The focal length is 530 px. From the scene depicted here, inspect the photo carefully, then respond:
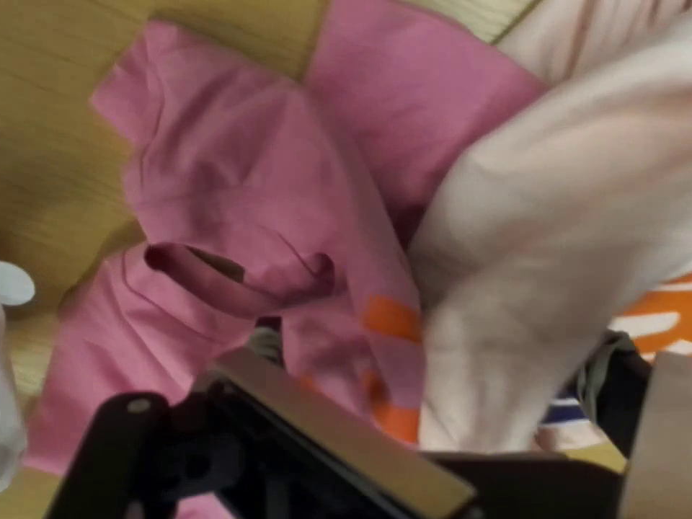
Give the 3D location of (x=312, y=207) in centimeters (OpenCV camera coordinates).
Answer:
(-1.1, -1.7, 17.7)

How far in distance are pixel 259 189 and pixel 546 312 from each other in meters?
0.10

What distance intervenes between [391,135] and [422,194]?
24 millimetres

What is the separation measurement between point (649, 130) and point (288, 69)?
12.0 cm

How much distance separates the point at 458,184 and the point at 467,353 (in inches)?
2.29

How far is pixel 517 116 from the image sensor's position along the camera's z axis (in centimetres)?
17.5

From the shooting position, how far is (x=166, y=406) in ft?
0.33

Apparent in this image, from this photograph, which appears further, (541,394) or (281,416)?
(541,394)

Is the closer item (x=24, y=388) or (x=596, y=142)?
(x=596, y=142)

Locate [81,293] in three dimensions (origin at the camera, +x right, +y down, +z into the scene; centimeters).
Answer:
(-10.7, 1.4, 21.0)

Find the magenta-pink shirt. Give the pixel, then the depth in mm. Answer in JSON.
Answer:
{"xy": [236, 179], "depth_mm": 184}

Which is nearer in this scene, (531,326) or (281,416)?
(281,416)

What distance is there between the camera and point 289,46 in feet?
0.61

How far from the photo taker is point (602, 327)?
14.0 cm

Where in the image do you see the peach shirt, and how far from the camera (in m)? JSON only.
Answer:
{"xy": [532, 216], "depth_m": 0.172}

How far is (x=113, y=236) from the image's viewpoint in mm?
207

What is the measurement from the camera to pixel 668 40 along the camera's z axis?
0.535ft

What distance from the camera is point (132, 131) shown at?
0.18 metres

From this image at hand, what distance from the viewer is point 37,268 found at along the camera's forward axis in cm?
21.0
